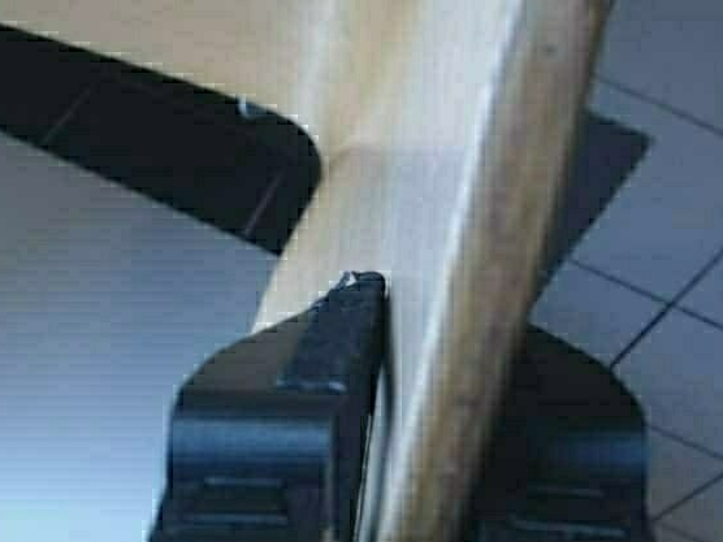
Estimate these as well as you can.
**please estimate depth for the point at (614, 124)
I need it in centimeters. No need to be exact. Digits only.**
90

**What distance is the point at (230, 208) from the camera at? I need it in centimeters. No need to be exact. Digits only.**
105

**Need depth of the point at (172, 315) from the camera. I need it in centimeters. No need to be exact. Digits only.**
94

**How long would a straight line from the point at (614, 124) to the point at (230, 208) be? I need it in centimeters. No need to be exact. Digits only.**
47

